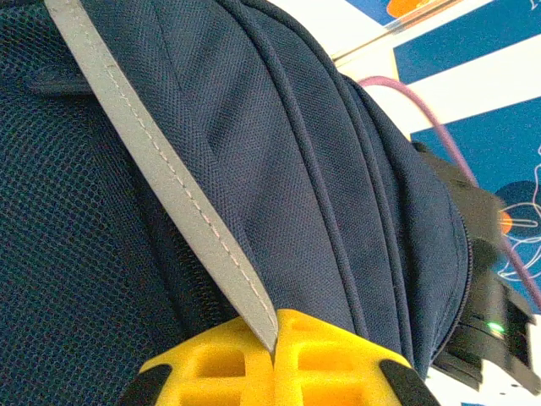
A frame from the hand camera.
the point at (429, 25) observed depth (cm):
72
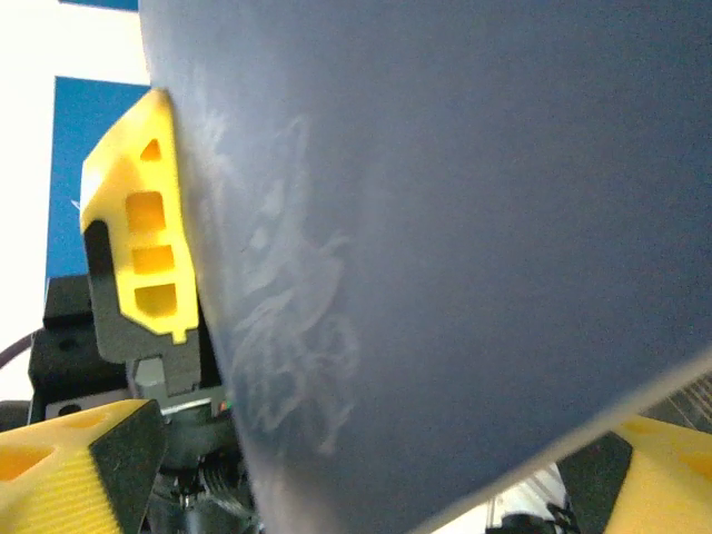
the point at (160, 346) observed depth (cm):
12
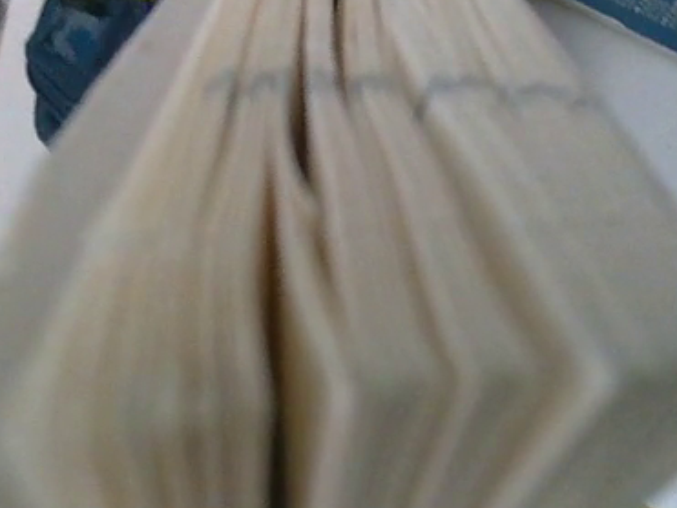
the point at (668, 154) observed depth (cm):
29
